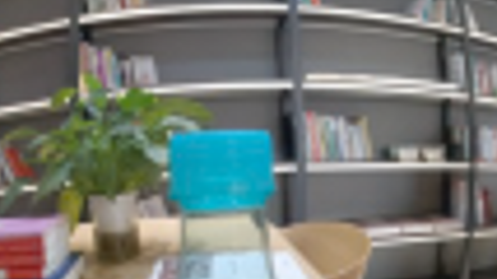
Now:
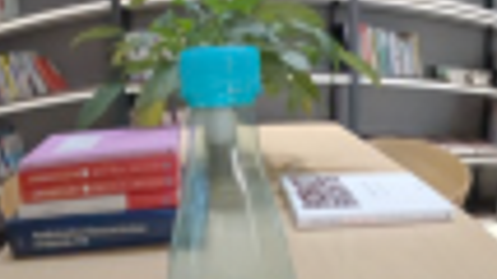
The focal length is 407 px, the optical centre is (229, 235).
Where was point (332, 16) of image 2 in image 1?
[281, 106]
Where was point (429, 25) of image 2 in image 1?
[380, 106]
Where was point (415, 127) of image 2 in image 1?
[369, 211]
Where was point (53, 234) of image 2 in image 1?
out of view
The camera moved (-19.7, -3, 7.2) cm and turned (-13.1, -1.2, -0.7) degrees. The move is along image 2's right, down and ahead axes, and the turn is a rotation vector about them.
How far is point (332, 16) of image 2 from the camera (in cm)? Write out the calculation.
Same point in image 1: (281, 106)
Lens distortion: too large to triangulate
Depth by eye ~ 187.2 cm
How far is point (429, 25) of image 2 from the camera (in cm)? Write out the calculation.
Same point in image 1: (380, 106)
Lens distortion: too large to triangulate
Depth by eye ~ 191.4 cm
